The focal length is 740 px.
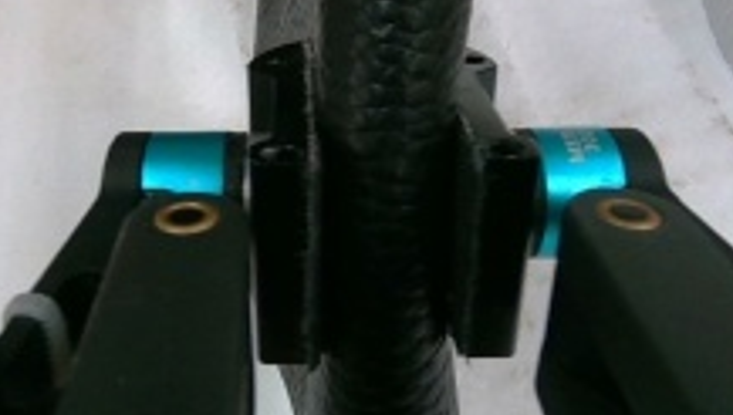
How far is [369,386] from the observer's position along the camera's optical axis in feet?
0.330

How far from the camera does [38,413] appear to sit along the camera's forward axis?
64 millimetres

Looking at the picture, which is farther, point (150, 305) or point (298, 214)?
point (298, 214)

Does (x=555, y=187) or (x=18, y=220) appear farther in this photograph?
(x=18, y=220)

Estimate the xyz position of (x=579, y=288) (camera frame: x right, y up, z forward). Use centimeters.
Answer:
(2.1, -0.8, 7.6)

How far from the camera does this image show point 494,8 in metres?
0.222

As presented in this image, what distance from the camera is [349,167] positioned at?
0.299 ft

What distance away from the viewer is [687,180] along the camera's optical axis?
192 millimetres

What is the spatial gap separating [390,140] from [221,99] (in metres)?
0.133

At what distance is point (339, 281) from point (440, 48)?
0.105 feet

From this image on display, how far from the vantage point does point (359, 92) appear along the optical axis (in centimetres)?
8.9

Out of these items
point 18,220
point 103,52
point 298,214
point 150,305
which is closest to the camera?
point 150,305

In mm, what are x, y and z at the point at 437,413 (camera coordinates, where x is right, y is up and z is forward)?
(9, -28, 105)

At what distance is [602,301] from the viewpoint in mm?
71

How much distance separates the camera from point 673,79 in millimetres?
207

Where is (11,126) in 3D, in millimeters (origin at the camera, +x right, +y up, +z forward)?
(-107, 24, 212)

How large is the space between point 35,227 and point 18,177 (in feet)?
0.062

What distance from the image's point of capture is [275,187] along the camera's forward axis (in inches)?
3.26

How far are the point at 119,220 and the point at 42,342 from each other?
0.022 metres

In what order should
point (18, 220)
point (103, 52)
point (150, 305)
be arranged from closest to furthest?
point (150, 305) → point (18, 220) → point (103, 52)

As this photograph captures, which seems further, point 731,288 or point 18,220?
point 18,220

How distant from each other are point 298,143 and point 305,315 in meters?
0.021
